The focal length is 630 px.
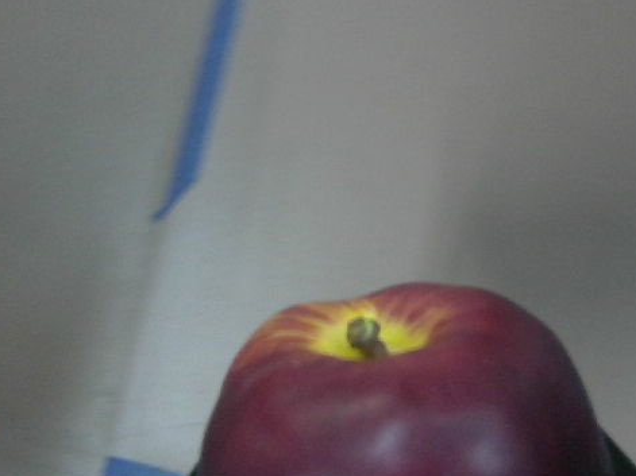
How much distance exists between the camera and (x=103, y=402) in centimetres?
26.6

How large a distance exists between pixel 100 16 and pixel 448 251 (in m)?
0.17

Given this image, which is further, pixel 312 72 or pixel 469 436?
pixel 312 72

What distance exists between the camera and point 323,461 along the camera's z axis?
0.339ft

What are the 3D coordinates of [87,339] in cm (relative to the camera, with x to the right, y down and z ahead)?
(-9.4, 4.1, 26.4)

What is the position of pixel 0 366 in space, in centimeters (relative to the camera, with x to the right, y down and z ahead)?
(-13.1, 5.3, 27.0)

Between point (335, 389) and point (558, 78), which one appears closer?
point (335, 389)

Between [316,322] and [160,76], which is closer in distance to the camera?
[316,322]

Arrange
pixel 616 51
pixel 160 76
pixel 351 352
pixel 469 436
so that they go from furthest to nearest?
1. pixel 160 76
2. pixel 616 51
3. pixel 351 352
4. pixel 469 436

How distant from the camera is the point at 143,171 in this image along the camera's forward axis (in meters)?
0.25

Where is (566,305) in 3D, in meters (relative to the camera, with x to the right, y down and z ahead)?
(0.096, 0.026, 0.239)

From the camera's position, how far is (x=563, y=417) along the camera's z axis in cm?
10.9

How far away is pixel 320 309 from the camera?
143 millimetres

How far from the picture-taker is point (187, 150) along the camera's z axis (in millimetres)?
251

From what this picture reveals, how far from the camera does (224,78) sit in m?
0.25

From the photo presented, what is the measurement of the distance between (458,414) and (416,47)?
0.17m

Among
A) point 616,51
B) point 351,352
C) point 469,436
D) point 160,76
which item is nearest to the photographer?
point 469,436

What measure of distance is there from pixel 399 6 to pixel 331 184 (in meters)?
0.07

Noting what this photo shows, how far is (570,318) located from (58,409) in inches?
8.26

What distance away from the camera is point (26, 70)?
256mm

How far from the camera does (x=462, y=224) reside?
24.1 centimetres

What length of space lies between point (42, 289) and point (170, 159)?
0.248 feet

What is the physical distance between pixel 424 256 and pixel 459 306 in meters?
0.12
